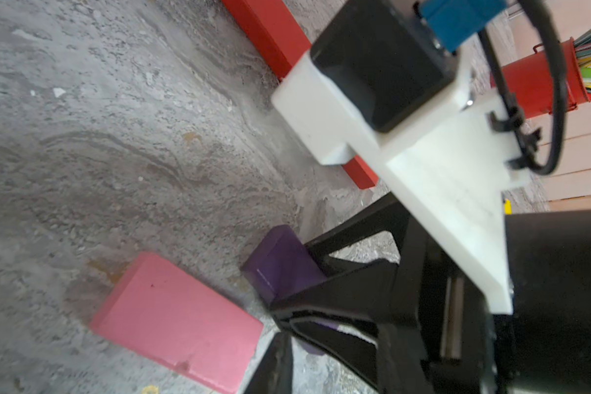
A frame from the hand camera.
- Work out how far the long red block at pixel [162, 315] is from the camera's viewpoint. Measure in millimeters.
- It's about 121 mm away.
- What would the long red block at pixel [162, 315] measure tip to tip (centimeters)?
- Looks like 6.1 cm.
